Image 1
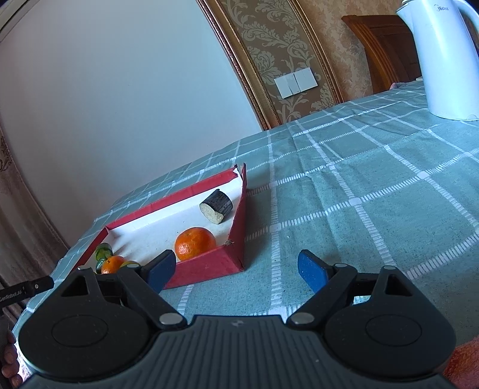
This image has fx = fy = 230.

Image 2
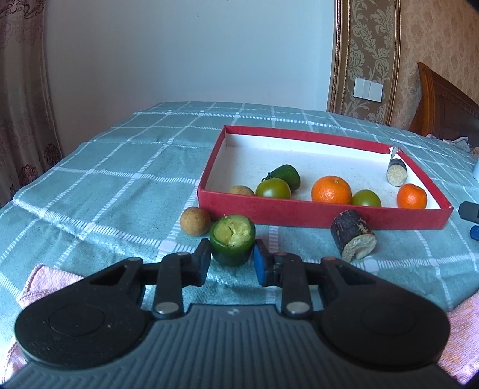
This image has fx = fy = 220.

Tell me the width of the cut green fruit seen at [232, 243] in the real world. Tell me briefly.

About 3.0 centimeters across.

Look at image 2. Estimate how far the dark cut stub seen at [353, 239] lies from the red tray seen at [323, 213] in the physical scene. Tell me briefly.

Around 4.0 centimeters, point to point.

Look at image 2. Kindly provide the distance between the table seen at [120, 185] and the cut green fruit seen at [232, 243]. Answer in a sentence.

They're about 19.3 centimeters apart.

